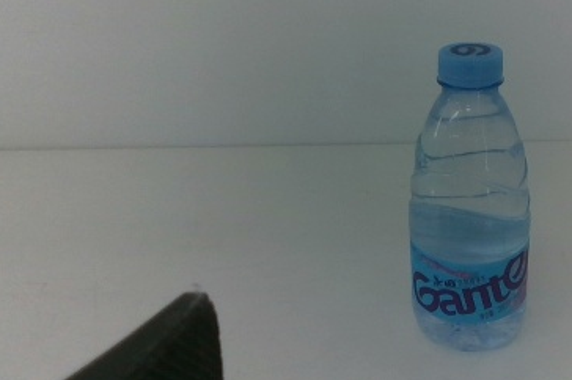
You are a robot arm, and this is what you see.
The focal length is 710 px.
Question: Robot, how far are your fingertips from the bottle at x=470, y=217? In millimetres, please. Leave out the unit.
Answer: 240

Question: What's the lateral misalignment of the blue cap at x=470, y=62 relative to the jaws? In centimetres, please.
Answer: right 2.7

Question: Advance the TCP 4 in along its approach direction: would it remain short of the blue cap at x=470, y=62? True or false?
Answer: true

